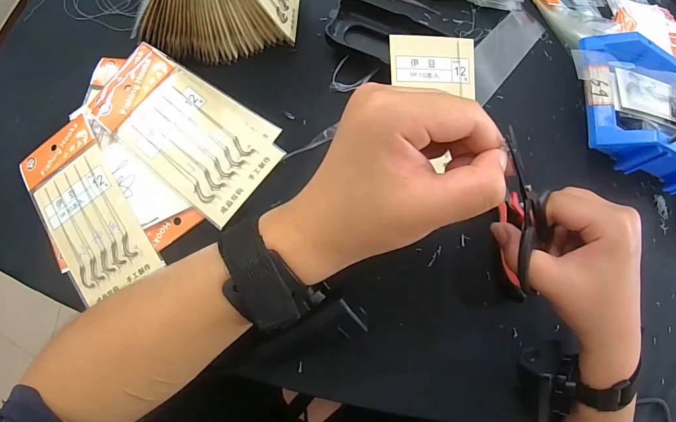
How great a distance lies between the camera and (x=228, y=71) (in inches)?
11.84

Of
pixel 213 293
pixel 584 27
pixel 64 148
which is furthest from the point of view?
pixel 584 27

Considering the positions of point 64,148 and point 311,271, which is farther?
point 64,148

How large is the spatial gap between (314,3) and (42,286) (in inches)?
12.83

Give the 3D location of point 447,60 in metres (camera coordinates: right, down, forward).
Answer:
(0.085, -0.117, 0.293)

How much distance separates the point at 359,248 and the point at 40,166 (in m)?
0.251

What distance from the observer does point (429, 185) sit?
0.183 metres

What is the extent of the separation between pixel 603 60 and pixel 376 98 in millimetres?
297

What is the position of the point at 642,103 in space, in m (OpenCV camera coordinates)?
(0.287, -0.099, 0.291)

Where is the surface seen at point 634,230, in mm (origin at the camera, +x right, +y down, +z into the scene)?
(186, 12, 205)

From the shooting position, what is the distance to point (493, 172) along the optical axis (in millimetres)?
177

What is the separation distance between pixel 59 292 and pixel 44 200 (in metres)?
0.070

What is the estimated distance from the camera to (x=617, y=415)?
0.219 metres

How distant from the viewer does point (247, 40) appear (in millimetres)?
292

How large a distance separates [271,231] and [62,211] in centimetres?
17.7

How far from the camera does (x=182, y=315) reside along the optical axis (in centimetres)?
19.6

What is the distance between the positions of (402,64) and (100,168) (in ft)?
0.784

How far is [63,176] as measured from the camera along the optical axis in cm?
25.3

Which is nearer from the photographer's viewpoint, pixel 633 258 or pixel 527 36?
pixel 633 258

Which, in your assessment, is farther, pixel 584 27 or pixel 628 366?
pixel 584 27

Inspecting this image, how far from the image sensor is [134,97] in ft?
0.886

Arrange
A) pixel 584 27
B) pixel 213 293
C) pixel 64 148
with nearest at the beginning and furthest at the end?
pixel 213 293 → pixel 64 148 → pixel 584 27

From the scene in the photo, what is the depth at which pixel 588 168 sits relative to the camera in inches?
13.18
